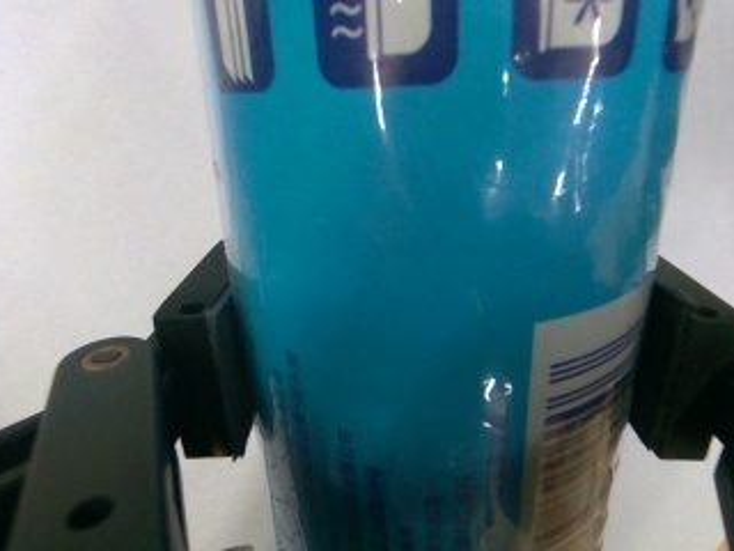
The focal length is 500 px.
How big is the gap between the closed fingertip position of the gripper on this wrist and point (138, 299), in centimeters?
12.6

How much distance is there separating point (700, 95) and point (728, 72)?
0.014 metres

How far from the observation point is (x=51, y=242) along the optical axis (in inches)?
7.39

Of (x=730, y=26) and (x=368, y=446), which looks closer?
(x=368, y=446)

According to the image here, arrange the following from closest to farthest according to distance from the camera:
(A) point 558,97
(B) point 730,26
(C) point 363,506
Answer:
(A) point 558,97 → (C) point 363,506 → (B) point 730,26

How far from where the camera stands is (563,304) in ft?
0.195

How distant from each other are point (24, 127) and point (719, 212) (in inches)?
10.29

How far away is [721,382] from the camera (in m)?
0.073

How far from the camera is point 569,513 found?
75 millimetres

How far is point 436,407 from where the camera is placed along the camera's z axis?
0.063 m

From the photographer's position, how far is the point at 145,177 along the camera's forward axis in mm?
187

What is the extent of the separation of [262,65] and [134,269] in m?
0.154

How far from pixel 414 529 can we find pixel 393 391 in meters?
0.023

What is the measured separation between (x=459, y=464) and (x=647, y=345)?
42 millimetres

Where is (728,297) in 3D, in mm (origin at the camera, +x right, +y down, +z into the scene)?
(139, 8, 183)

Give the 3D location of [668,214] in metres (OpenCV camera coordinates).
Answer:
(0.115, -0.023, 0.182)

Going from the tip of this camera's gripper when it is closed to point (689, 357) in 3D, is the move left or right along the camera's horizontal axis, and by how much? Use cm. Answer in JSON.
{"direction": "right", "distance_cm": 3.4}

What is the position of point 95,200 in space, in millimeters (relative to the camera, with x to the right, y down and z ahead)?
(-99, -27, 187)

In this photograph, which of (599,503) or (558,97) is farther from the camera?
(599,503)

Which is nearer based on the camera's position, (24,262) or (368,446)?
(368,446)

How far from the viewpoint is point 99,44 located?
7.35 inches

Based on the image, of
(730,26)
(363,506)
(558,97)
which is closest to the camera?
(558,97)

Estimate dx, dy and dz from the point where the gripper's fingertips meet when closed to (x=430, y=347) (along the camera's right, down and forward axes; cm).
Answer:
(-0.9, 0.7, -5.1)

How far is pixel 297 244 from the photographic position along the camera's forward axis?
6.0 centimetres

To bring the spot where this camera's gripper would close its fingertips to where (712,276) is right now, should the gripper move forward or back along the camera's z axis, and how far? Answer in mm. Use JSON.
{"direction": "forward", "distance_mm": 72}

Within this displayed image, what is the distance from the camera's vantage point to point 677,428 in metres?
0.078

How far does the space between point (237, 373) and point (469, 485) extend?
0.130ft
